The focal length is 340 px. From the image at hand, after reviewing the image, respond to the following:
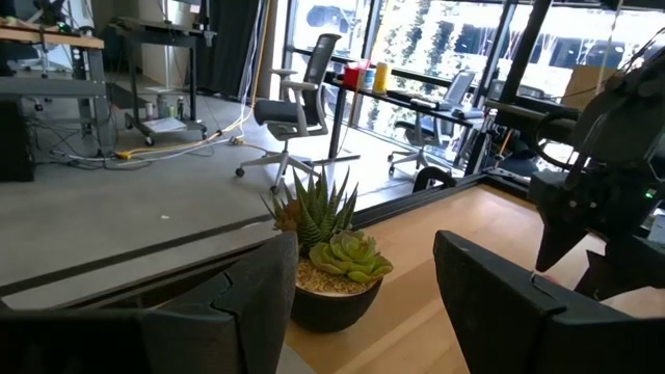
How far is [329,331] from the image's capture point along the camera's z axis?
1.041 ft

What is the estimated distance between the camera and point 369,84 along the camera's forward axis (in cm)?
247.5

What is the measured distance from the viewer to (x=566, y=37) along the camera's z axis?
2.690 m

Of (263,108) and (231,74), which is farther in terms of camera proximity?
(231,74)

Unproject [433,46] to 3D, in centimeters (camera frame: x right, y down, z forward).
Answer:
(101.3, -148.3, 345.2)

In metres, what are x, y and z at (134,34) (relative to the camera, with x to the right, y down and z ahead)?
(-1.651, -1.274, 2.731)

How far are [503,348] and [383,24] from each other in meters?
4.116

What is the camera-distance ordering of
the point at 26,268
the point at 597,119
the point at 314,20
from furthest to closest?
the point at 314,20
the point at 26,268
the point at 597,119

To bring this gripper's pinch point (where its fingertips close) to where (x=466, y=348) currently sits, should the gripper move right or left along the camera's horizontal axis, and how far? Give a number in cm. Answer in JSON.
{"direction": "right", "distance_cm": 2.3}

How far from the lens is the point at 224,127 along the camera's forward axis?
3.710 metres

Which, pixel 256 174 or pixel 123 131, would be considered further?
pixel 123 131

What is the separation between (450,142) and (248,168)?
1874mm

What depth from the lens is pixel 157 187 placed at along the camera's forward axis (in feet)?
7.680

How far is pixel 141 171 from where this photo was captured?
8.298 feet

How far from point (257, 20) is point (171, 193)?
2.780 meters

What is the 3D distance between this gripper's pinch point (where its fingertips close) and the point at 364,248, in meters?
0.205

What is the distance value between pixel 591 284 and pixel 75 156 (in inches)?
125.27

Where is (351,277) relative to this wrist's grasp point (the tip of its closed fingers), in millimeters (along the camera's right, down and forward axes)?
(4, 58, 185)

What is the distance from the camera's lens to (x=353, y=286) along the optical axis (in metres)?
0.293

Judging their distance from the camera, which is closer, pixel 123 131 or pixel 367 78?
pixel 367 78

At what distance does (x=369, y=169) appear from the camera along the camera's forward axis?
331.0cm

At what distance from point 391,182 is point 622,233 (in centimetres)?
282.4

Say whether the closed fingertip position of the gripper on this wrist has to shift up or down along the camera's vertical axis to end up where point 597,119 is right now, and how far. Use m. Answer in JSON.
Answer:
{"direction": "up", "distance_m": 0.081}

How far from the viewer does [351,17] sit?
12.728ft

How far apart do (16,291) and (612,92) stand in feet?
6.380

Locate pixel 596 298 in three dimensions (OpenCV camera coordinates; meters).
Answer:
(0.267, 0.111, 0.339)

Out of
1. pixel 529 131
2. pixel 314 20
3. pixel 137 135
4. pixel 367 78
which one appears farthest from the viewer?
pixel 314 20
